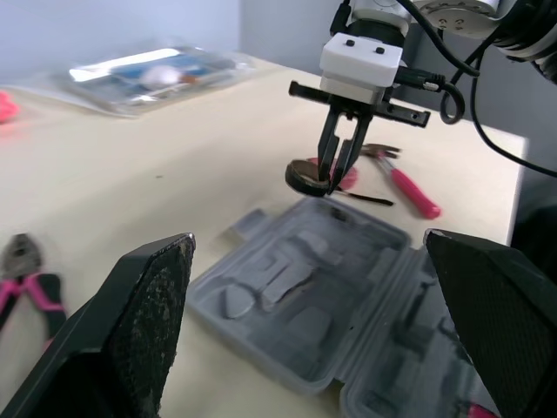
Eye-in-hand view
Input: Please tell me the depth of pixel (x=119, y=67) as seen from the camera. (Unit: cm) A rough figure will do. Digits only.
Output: 64
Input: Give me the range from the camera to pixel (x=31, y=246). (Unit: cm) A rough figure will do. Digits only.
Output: 28
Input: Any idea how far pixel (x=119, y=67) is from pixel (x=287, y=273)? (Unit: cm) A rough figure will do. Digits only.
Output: 57
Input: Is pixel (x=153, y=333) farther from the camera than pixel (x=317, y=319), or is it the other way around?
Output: pixel (x=317, y=319)
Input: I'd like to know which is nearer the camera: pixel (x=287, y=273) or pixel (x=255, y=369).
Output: pixel (x=255, y=369)
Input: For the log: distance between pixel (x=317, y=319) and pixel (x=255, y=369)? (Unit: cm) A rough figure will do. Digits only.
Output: 6
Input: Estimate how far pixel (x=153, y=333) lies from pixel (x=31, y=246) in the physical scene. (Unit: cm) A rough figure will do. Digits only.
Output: 28
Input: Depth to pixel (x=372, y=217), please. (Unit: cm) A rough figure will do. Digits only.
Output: 36
